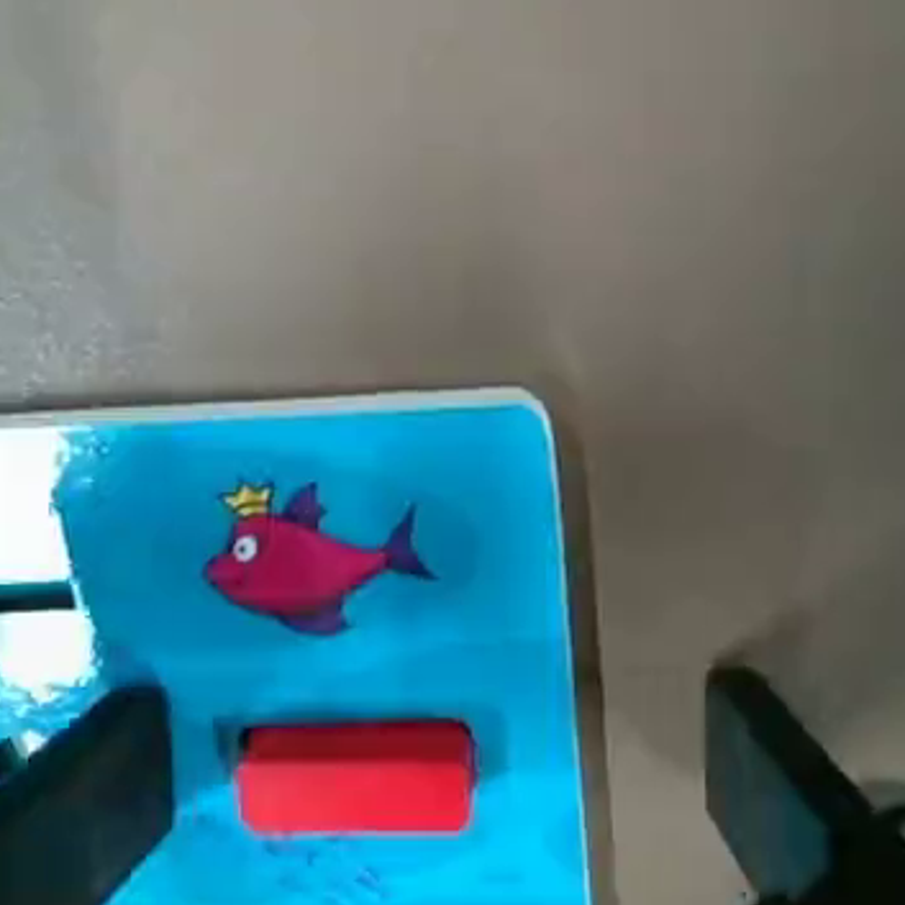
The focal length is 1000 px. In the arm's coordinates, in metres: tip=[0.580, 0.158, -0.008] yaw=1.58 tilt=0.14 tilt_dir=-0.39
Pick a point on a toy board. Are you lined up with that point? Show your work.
Toy board: at (103, 547)
Where the gripper would land: (448, 670)
Offset right in the image ≈ -0.046 m
Offset up in the image ≈ 0.026 m
Image right, in the arm's axes = (cos(yaw), sin(yaw)) = (cos(1.58), sin(1.58)) = (-0.009, 1.000)
Image up, in the arm's axes = (-sin(yaw), cos(yaw)) = (-1.000, -0.009)
Move = offset right × image right + offset up × image up = -0.046 × (-0.009, 1.000) + 0.026 × (-1.000, -0.009) = (-0.026, -0.046) m
New position = tip + move = (0.580, 0.158) + (-0.026, -0.046) = (0.554, 0.112) m
Length of the move = √((-0.026)² + (-0.046)²) = 0.053 m
Lined up (within 0.02 m)? 0.053 ≥ 0.02, so no
